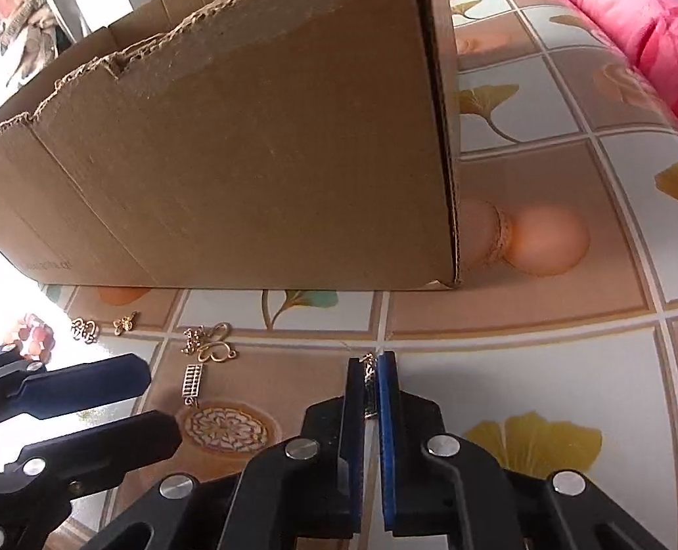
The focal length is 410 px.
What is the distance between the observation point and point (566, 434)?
0.097m

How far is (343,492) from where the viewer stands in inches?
2.81

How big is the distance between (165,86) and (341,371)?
0.106 meters

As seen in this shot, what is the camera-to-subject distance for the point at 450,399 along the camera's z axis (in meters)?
0.119

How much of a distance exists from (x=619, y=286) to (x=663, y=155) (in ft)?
0.262

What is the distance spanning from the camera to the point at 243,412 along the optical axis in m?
0.138

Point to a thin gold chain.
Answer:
(369, 373)

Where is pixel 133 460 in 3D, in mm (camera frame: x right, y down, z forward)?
(-66, 58, 106)

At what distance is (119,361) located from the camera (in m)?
0.137

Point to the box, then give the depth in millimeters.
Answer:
[241,153], 108 millimeters

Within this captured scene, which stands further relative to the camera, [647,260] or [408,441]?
[647,260]

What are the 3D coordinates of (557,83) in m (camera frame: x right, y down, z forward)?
(0.126, -0.113, 0.192)

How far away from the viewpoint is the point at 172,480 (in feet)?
0.229

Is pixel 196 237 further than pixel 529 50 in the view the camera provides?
No

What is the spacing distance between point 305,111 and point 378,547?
0.120m

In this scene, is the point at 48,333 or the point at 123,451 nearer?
the point at 123,451

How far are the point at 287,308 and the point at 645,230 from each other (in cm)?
14.6

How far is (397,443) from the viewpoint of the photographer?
81 mm

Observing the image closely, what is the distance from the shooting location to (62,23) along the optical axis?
1.284 metres
